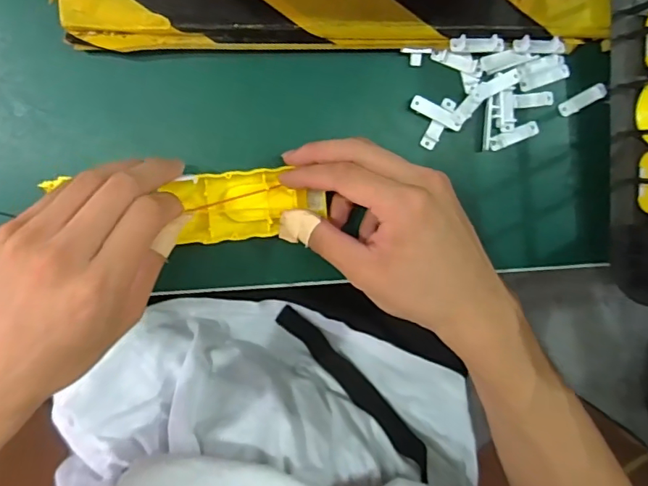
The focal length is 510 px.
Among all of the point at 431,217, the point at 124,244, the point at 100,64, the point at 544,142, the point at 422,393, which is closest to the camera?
the point at 124,244

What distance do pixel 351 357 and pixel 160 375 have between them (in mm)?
184

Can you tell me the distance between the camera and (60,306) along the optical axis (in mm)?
230

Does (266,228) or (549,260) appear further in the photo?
(549,260)

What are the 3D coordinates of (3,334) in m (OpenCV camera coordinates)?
(-0.143, 0.040, 0.237)

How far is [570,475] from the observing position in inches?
13.29

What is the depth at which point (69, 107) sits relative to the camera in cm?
31.3

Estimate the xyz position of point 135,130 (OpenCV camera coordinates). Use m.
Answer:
(-0.120, -0.072, 0.322)

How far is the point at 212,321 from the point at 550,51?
40.3cm

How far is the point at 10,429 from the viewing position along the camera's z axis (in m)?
0.258

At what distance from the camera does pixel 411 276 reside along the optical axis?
0.281m

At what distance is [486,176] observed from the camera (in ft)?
1.137

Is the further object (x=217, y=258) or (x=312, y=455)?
(x=312, y=455)

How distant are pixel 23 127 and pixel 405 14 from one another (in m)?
0.249

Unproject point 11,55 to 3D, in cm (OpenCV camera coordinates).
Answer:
(-19.1, -11.5, 30.6)

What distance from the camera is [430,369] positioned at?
514 millimetres

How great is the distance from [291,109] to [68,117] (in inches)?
5.46

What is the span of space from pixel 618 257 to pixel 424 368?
0.227 meters

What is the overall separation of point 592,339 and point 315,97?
1.123 meters

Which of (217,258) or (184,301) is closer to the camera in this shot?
(217,258)

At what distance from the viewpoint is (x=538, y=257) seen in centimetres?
35.3

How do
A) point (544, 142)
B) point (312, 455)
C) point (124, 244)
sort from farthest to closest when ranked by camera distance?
point (312, 455)
point (544, 142)
point (124, 244)

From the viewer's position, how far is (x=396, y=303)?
29.5 centimetres
